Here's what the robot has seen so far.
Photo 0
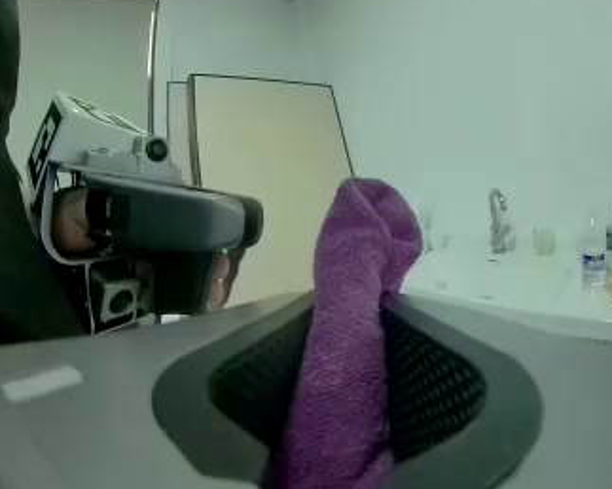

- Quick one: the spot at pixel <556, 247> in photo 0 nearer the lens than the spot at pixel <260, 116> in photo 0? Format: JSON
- {"value": true}
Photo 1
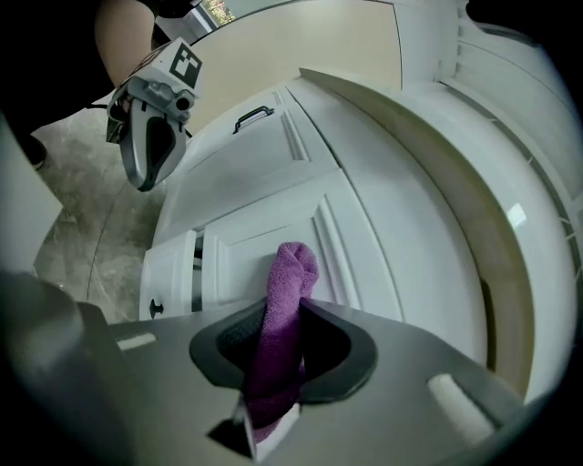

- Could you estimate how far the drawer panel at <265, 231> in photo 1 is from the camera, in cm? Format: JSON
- {"value_cm": 16}
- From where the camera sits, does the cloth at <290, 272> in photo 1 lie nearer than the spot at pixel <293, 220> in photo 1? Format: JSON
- {"value": true}
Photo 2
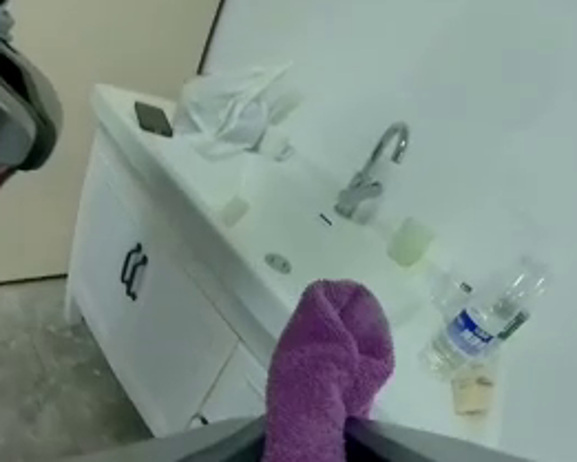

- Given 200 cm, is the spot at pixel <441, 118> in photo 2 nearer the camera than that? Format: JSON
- {"value": true}
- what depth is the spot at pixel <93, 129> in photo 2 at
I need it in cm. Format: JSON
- {"value_cm": 112}
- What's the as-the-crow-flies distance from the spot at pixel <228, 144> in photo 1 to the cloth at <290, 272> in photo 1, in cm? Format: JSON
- {"value_cm": 37}
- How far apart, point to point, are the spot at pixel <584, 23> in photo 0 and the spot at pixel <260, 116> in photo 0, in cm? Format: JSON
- {"value_cm": 161}
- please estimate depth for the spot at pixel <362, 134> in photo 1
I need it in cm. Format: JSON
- {"value_cm": 16}
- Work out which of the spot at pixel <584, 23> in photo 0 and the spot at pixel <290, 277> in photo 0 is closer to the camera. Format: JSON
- {"value": "spot at pixel <584, 23> in photo 0"}
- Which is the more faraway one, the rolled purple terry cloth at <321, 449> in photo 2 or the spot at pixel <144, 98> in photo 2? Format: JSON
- {"value": "spot at pixel <144, 98> in photo 2"}
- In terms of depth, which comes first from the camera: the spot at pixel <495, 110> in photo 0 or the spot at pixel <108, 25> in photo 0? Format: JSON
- {"value": "spot at pixel <495, 110> in photo 0"}
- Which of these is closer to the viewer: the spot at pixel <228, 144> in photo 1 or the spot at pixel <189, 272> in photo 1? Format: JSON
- {"value": "spot at pixel <189, 272> in photo 1"}
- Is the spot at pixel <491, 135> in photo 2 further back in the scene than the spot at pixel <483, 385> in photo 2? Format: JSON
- {"value": true}
